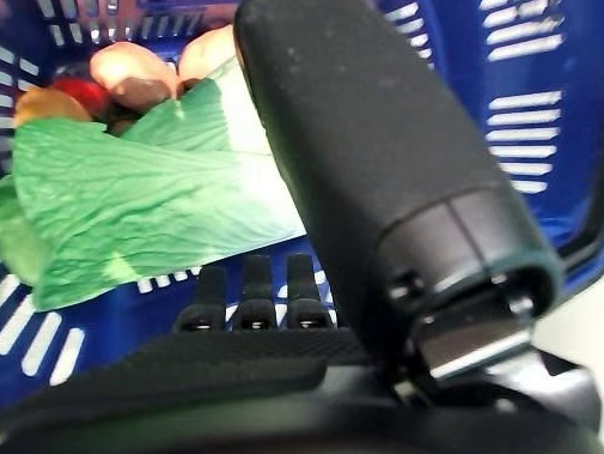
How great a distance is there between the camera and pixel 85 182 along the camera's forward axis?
0.189m

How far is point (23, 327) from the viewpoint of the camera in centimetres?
17.9

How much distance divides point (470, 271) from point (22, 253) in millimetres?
228

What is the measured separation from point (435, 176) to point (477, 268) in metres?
0.015

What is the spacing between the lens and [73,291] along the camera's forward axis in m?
0.186

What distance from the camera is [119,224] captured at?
0.630ft

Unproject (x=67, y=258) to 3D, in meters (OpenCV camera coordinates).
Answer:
(-0.114, 0.015, 0.175)

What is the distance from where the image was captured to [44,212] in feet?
0.563

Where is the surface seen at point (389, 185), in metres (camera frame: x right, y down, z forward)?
(0.014, -0.007, 0.058)

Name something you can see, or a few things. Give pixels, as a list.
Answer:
- cabbage [144,203]

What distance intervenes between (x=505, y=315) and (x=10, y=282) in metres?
0.228

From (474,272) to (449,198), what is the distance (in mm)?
12

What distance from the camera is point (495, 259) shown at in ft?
0.172

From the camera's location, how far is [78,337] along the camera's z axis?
0.218 metres

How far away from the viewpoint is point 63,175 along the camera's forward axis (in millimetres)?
184
